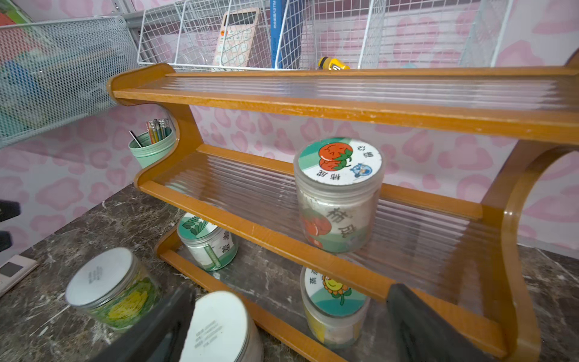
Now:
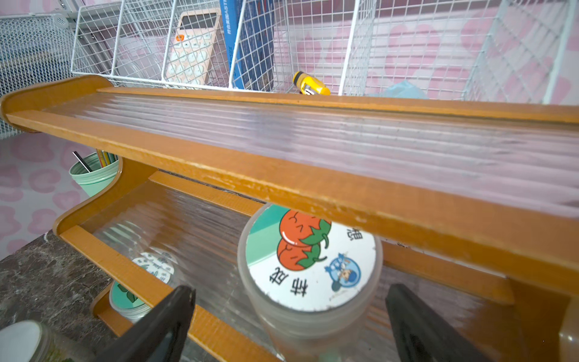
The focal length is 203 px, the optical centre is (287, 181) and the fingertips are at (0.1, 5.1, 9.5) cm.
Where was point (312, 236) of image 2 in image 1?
[340, 156]
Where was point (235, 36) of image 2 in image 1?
[280, 29]
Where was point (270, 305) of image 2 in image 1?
[318, 184]
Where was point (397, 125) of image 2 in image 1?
[401, 83]
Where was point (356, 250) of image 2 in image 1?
[369, 161]
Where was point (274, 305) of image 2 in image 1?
[321, 184]
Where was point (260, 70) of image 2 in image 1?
[293, 56]
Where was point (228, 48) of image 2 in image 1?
[272, 39]
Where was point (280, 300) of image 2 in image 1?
[324, 182]
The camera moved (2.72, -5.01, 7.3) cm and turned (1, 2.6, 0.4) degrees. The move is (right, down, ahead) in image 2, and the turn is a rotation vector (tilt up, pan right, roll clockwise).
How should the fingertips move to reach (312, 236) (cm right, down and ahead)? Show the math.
Same point in image 1: (340, 156)
Lens distortion: small
Without the rotation = (340, 156) rotated by (-1, -2.6, -0.4) degrees = (330, 160)
Parallax in y = 160 - 236 = -76 px
Pixels from centre = 160 - 181 = -21 px
Depth = (focal length * move down - pixels from centre * move ahead) / parallax = (203 * (-5.01) - (-21) * 7.3) / (-76) = (-1017.03 - (-153.3)) / (-76) = -863.73 / (-76) = 11.4 cm
Right of the camera ~ 1.4 cm
Down from the camera ~ 2.9 cm
From the fingertips = (right, down, depth) - fingertips = (1.4, 2.9, 11.4) - (0.1, 5.1, 9.5) = (1.3, -2.2, 1.9) cm
Would closing now pinch that exact spot? no
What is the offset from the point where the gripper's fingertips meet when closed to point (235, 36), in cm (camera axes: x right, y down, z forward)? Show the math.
Same point in image 1: (280, 29)
Lens distortion: small
Without the rotation = (280, 29) rotated by (-1, -2.6, -0.4) degrees = (270, 34)
Parallax in x = 270 - 235 = 35 px
Pixels from centre = 270 - 287 = -17 px
Depth = (focal length * move right - pixels from centre * move ahead) / parallax = (203 * 2.72 - (-17) * 7.3) / 35 = (552.16 - (-124.1)) / 35 = 676.26 / 35 = 19.3 cm
Right of the camera ~ -4.9 cm
Down from the camera ~ -12.9 cm
From the fingertips = (right, down, depth) - fingertips = (-4.9, -12.9, 19.3) - (0.1, 5.1, 9.5) = (-5.0, -18.0, 9.8) cm
Would closing now pinch that exact spot? no
